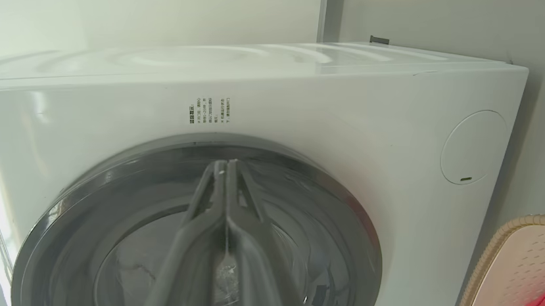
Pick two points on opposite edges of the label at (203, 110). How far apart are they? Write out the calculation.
True span ≈ 5.2 cm
Edges: (187, 110), (231, 110)
Apparent span = 231 - 187 = 44 px
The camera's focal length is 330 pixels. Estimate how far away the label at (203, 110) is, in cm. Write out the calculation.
Distance from the camera = focal length × true span / apparent span = 330 × 5.2 / 44 = 39.0 cm
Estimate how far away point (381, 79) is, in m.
0.401
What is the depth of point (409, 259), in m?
0.513
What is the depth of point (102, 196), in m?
0.377
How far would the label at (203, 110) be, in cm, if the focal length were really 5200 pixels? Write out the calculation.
Distance from the camera = focal length × true span / apparent span = 5200 × 5.2 / 44 = 614.5 cm
